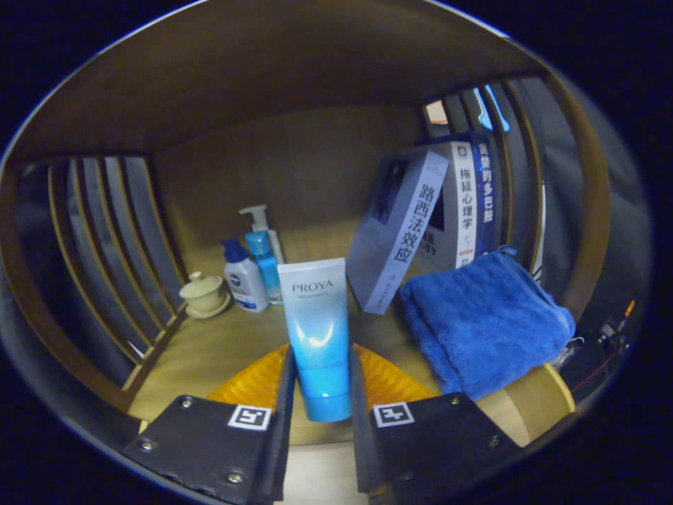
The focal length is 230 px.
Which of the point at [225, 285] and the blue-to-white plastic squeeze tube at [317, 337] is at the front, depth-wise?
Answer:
The blue-to-white plastic squeeze tube at [317, 337] is nearer.
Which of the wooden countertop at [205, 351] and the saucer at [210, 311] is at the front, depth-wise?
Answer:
The wooden countertop is nearer.
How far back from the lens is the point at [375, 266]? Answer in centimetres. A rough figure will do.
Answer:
Roughly 31 cm from the viewpoint.
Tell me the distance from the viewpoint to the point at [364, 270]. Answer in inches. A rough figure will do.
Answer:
It's roughly 13 in from the lens.
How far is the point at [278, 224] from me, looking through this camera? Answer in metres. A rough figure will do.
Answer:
I'd say 0.40 m.
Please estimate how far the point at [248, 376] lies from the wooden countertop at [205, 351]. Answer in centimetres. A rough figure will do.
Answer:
My estimate is 24 cm.
